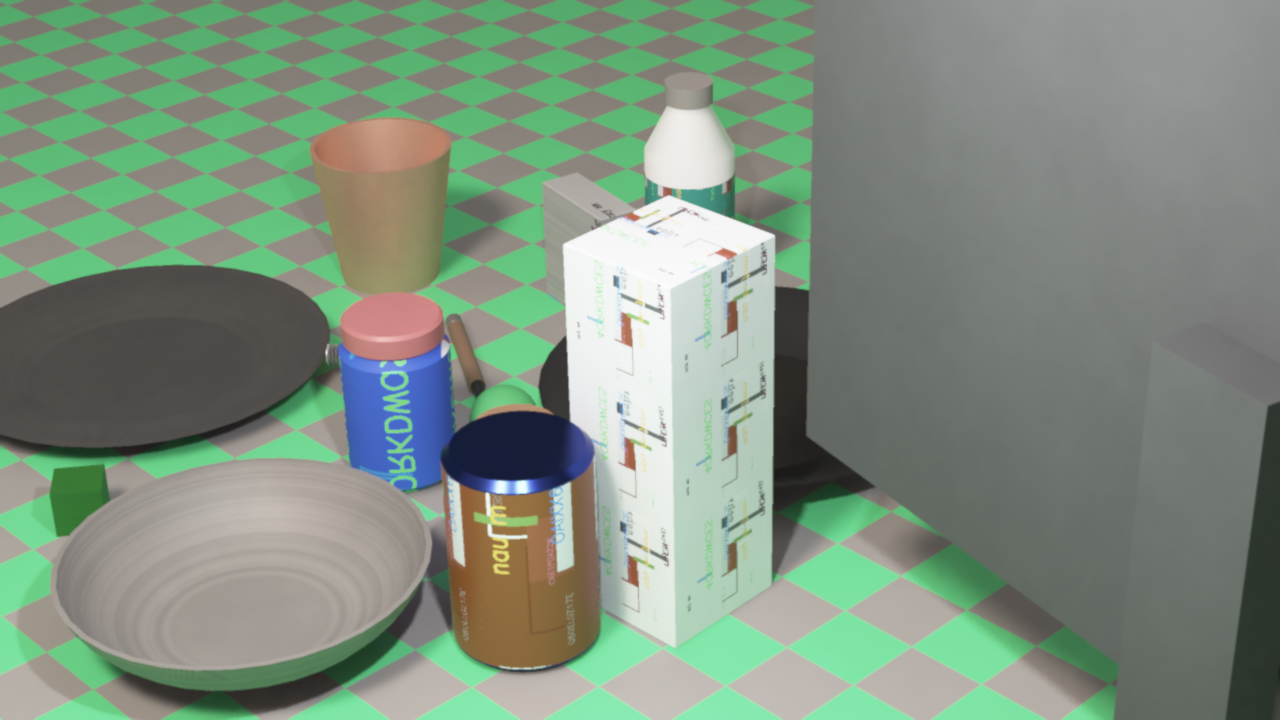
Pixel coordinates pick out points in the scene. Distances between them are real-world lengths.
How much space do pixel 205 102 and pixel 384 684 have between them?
0.786 m

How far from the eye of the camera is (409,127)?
1.460 meters

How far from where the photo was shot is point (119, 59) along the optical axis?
182.6 centimetres

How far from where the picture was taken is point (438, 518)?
1.205 meters

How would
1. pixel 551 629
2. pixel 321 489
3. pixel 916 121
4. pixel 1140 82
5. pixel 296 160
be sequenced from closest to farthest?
pixel 1140 82 < pixel 916 121 < pixel 551 629 < pixel 321 489 < pixel 296 160

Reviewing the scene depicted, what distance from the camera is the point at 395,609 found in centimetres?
105.7

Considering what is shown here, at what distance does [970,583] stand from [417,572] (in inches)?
11.20

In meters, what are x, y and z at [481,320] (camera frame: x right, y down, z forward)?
(-0.101, -0.025, 1.407)

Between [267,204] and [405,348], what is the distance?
424mm

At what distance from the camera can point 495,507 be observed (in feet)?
3.388

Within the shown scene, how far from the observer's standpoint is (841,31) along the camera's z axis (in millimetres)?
941

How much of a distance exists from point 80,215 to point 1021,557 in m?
0.858

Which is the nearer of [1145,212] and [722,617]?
[1145,212]

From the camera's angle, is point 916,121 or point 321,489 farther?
point 321,489

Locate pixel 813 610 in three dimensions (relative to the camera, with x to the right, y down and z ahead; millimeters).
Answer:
(88, 127, 1123)

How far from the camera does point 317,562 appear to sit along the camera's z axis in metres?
1.158

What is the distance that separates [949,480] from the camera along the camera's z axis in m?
0.963
